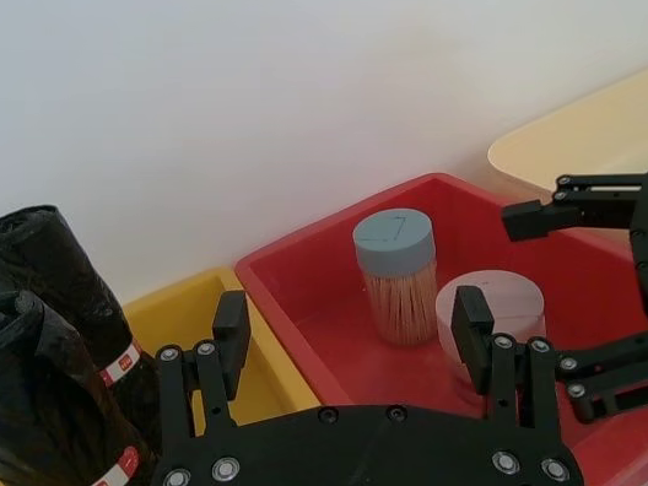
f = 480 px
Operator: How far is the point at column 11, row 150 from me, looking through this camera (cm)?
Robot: 26.2cm
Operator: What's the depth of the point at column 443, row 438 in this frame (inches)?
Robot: 4.0in
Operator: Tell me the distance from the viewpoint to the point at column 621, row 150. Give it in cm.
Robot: 47.8cm
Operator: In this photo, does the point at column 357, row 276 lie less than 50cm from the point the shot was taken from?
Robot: yes
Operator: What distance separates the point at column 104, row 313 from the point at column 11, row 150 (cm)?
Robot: 10.2cm
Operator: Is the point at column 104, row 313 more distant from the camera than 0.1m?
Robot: yes
